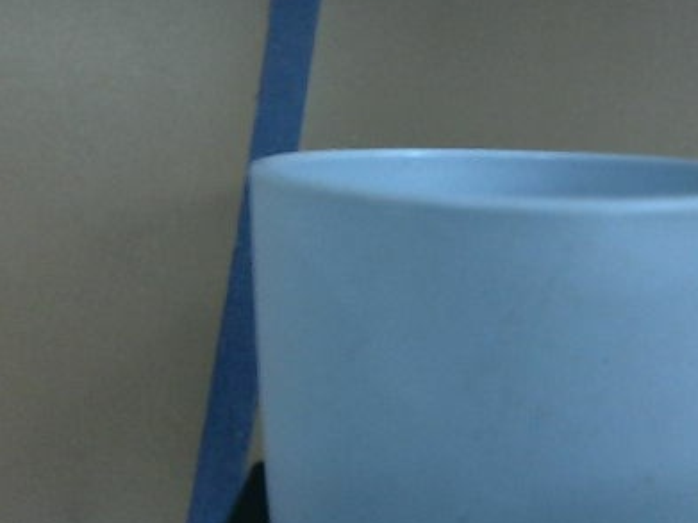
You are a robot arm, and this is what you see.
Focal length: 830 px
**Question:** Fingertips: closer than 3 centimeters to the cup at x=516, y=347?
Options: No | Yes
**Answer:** No

